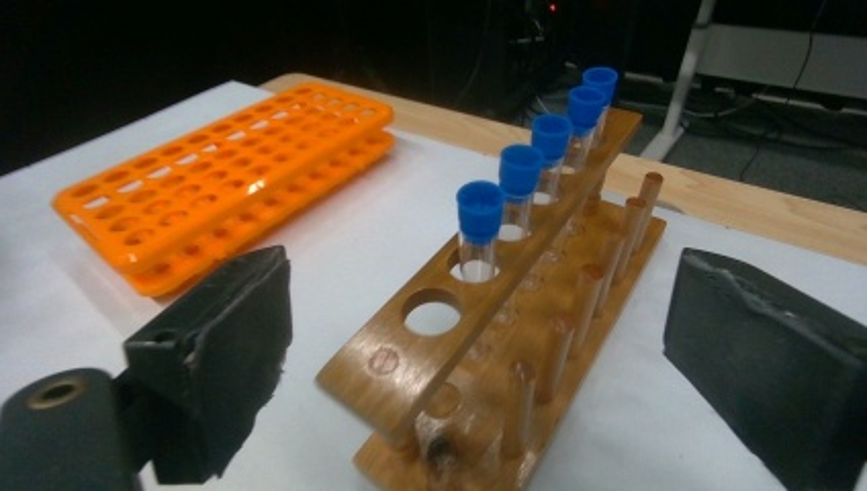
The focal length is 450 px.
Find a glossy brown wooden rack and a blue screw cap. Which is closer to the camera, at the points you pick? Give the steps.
Glossy brown wooden rack: pixel (461, 393), depth ≈ 21.7 cm
Blue screw cap: pixel (553, 127), depth ≈ 19.1 cm
Depths: 19.1 < 21.7
Answer: blue screw cap
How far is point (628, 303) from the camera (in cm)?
26.9
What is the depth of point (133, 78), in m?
1.043
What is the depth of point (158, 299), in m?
0.299
